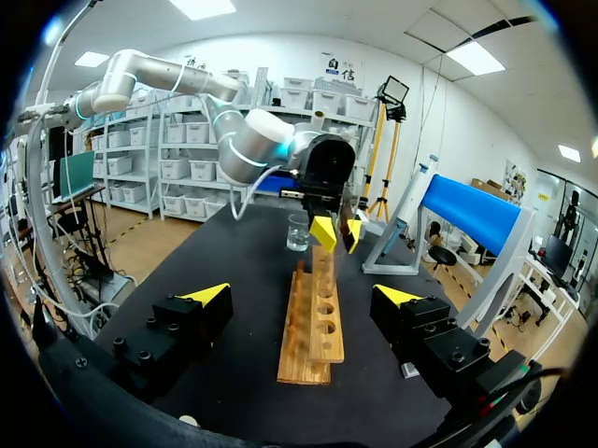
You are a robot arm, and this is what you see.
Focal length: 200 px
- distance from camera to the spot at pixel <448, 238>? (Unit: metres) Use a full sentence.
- From the viewpoint of this photo, the spot at pixel <448, 238> is 2.194 m away.
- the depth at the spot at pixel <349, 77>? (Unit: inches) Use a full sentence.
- The camera sees the spot at pixel <349, 77> at a depth of 76.3 in.
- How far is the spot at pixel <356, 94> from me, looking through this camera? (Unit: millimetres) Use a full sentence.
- The spot at pixel <356, 94> lies at roughly 2020 mm from the camera.
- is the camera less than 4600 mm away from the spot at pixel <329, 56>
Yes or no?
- yes
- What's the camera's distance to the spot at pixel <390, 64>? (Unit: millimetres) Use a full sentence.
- In this image, the depth of the spot at pixel <390, 64> is roughly 1821 mm.
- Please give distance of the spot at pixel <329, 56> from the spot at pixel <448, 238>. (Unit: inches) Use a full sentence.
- The 3D distance between the spot at pixel <329, 56> and the spot at pixel <448, 238> comes to 113.5 in.
